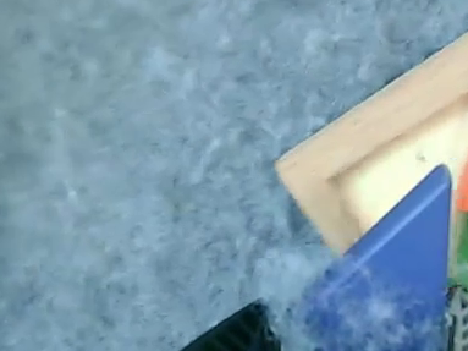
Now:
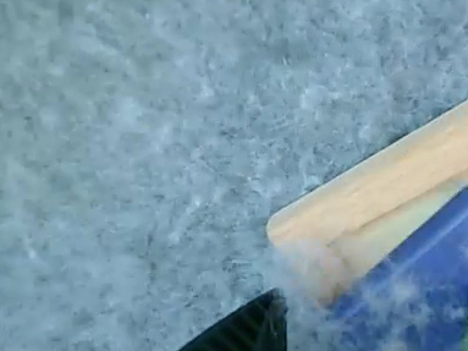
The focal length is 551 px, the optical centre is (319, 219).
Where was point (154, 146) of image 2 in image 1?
[180, 92]
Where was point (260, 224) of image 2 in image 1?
[271, 165]
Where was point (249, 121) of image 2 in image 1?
[262, 66]
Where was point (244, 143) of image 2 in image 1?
[258, 87]
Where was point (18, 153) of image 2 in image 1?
[64, 100]
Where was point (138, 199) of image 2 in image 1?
[165, 143]
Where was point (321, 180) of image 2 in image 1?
[326, 120]
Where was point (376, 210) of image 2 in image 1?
[376, 142]
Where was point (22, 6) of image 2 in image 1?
out of view
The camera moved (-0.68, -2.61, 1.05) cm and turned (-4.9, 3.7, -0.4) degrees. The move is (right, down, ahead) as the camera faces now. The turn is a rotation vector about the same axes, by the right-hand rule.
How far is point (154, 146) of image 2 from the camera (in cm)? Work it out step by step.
Same point in image 1: (180, 92)
Lens distortion: small
Corrected for the turn = (180, 92) rotated by (4.9, -3.7, 0.4) degrees = (139, 37)
Disparity in y = 37 - 146 = -109 px
Pixels from centre = 37 - 219 = -182 px
Depth = (focal length × move down - pixels from centre × move ahead) / disparity = (551 × (-2.61) - (-182) × 1.05) / (-109) = (-1438.11 - (-191.1)) / (-109) = -1247.01 / (-109) = 11.4 cm
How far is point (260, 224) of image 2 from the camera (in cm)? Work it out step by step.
Same point in image 1: (271, 165)
Lens distortion: small
Corrected for the turn = (271, 165) rotated by (4.9, -3.7, 0.4) degrees = (235, 116)
Disparity in y = 116 - 224 = -108 px
Pixels from centre = 116 - 219 = -103 px
Depth = (focal length × move down - pixels from centre × move ahead) / disparity = (551 × (-2.61) - (-103) × 1.05) / (-108) = (-1438.11 - (-108.15)) / (-108) = -1329.96 / (-108) = 12.3 cm
